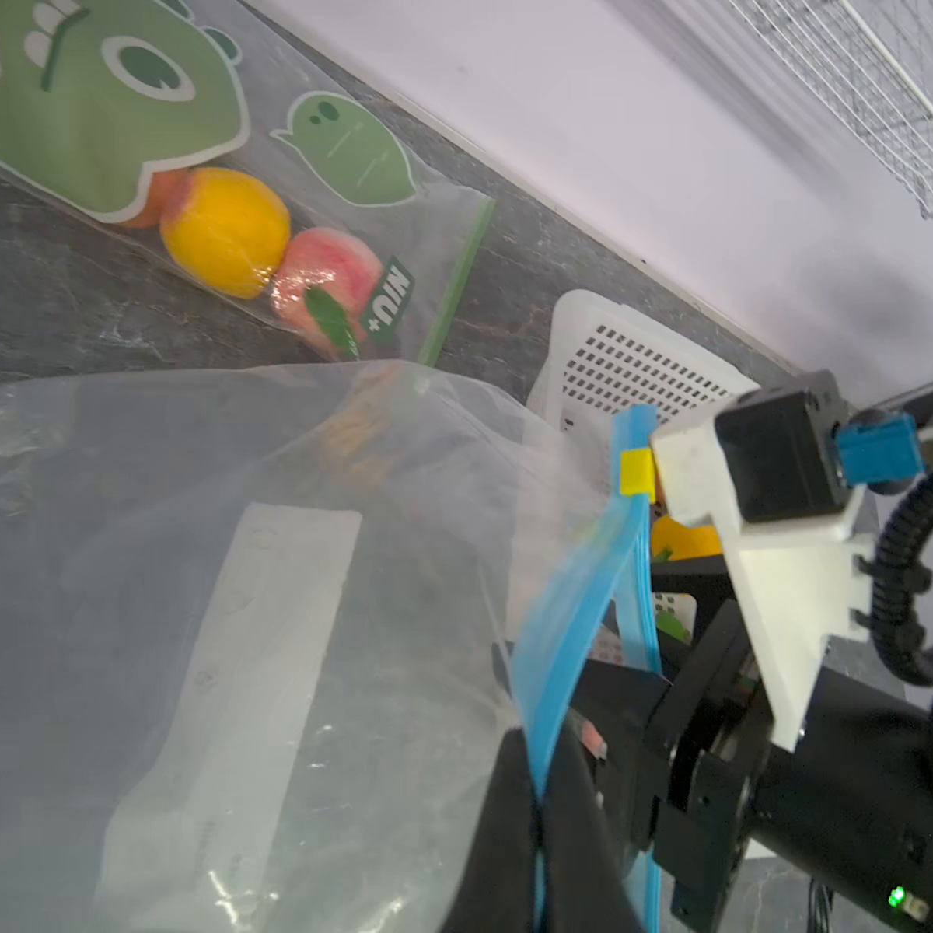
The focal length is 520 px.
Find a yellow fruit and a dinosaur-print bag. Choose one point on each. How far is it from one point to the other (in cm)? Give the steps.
Yellow fruit: pixel (224, 225), depth ≈ 31.2 cm
Dinosaur-print bag: pixel (151, 111), depth ≈ 30.0 cm
Offset in the image plane ≈ 6.6 cm
Depth offset = 31.2 - 30.0 = 1.2 cm
Distance = √(offset in the image plane² + depth offset²) = √(6.6² + 1.2²) = 6.7 cm
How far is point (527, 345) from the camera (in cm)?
50.0
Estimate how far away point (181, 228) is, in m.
0.310
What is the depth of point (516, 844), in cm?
6.8
